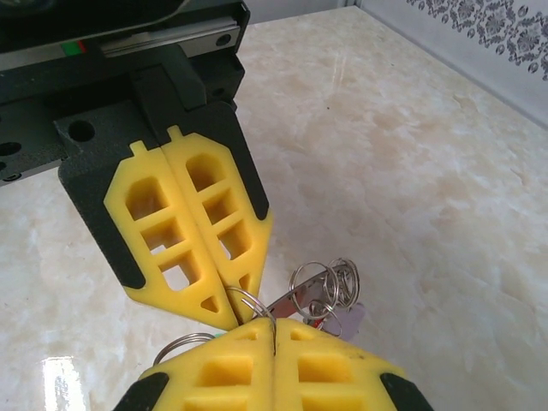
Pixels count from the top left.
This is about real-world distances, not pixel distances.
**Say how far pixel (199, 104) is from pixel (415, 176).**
A straight line from pixel (199, 104) to pixel (415, 176) would be 359 millimetres long.

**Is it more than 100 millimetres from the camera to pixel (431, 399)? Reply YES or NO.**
YES

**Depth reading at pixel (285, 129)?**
The camera is separated from pixel (285, 129) by 450 millimetres.

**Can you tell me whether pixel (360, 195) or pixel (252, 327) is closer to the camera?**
Looking at pixel (360, 195) and pixel (252, 327), the camera sits closer to pixel (252, 327).

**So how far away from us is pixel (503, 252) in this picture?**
The z-distance from the camera to pixel (503, 252) is 342 millimetres.

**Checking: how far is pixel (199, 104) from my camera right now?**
The z-distance from the camera to pixel (199, 104) is 102 millimetres.

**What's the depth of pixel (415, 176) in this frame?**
Pixel (415, 176) appears at a camera distance of 404 millimetres.

